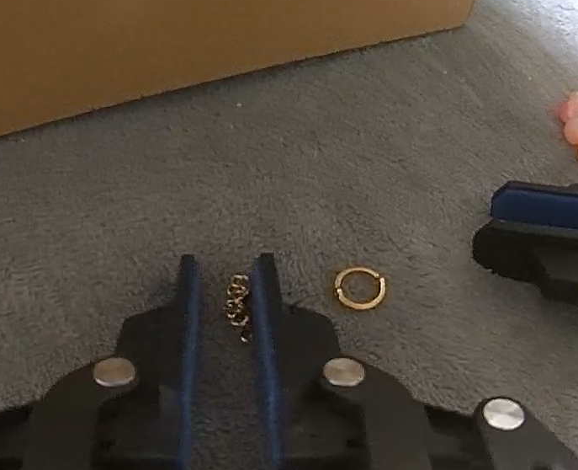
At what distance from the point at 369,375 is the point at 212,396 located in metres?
0.033

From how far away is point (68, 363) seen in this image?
0.313ft

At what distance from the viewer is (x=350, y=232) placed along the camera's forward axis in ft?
0.428

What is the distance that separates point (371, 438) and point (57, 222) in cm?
8.5

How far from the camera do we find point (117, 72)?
0.125m

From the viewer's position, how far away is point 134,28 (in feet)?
0.380

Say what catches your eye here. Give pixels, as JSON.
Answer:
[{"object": "short gold chain", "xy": [237, 308]}]

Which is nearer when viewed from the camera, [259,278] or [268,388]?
[268,388]

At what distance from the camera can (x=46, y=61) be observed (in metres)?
0.109

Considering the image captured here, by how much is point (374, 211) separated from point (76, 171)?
0.078 meters

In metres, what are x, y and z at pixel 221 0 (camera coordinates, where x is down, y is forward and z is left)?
(-0.060, 0.124, 0.017)

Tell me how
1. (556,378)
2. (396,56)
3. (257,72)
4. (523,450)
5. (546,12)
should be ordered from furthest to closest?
1. (546,12)
2. (396,56)
3. (257,72)
4. (556,378)
5. (523,450)

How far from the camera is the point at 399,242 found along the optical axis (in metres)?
0.132

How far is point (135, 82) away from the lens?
0.132m

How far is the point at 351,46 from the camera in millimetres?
171

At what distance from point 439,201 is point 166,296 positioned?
0.262ft

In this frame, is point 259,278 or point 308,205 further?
point 308,205

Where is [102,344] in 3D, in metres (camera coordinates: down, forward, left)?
(0.023, 0.100, 0.037)
